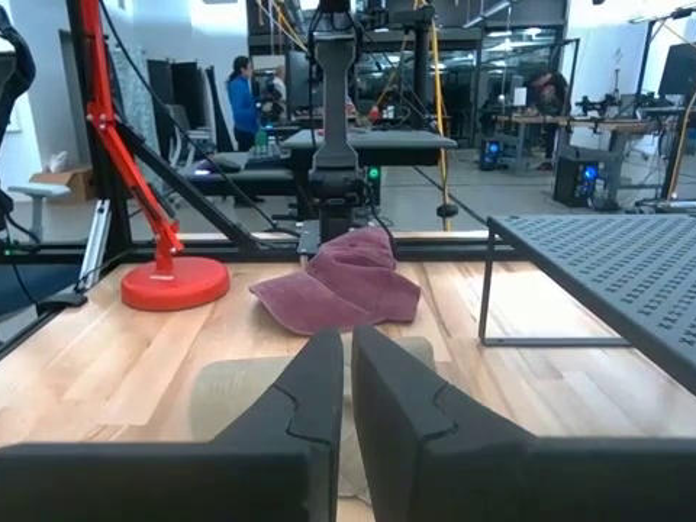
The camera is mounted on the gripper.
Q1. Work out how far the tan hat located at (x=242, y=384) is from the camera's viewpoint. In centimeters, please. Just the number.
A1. 35.8

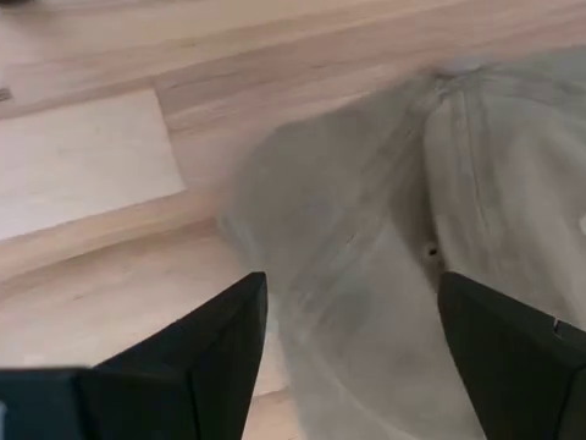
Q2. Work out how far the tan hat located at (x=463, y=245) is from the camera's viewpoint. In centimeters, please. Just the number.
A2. 12.9

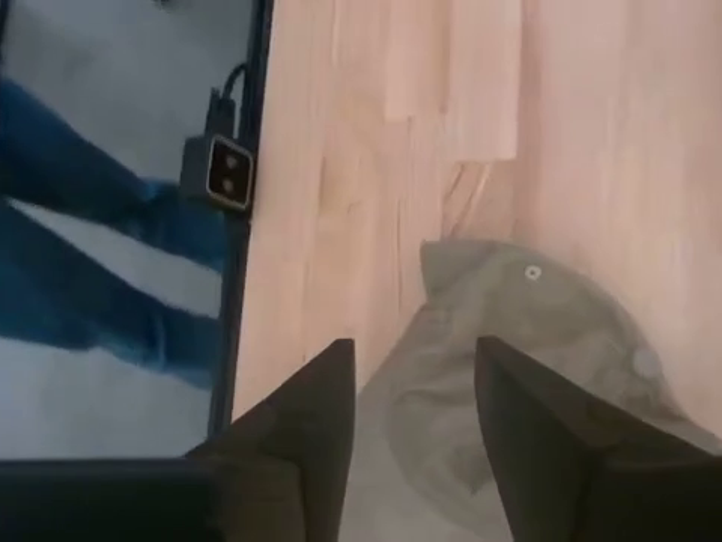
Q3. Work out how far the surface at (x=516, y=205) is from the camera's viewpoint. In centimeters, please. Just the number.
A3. 30.8

